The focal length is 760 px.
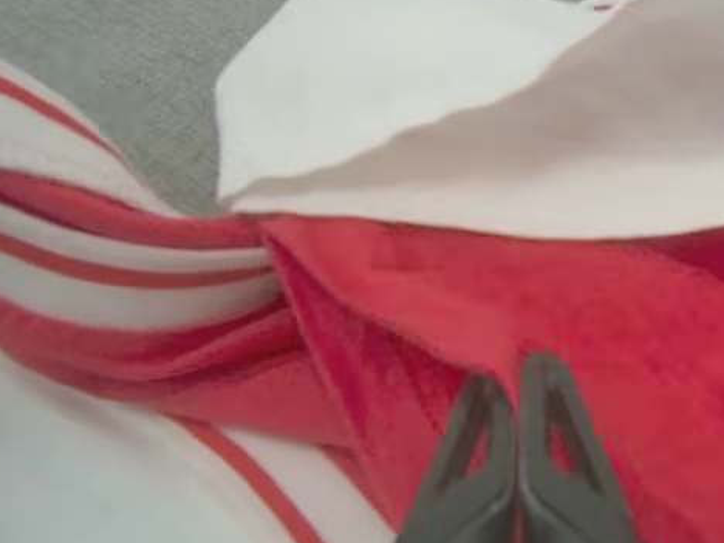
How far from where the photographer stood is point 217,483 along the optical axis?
0.146 m

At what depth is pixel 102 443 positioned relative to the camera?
16.0 cm

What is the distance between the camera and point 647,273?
0.138 m

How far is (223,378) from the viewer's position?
6.22 inches

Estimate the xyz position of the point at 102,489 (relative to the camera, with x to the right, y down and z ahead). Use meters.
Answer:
(-0.047, 0.041, 0.153)

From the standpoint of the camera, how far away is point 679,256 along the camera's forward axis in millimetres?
140

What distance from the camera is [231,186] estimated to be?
15.2 centimetres

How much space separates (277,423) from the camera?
0.491 ft

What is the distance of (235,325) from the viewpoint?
0.154 meters

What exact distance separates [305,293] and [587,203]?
5.5 cm

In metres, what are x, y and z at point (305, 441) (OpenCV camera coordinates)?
(-0.010, 0.032, 0.148)

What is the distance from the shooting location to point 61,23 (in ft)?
0.904

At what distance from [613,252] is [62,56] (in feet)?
0.623

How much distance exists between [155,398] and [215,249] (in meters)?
0.034

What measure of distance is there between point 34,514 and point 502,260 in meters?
0.098

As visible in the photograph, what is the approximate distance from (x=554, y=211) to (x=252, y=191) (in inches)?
2.20

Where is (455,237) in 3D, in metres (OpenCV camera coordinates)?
(0.018, -0.007, 0.148)
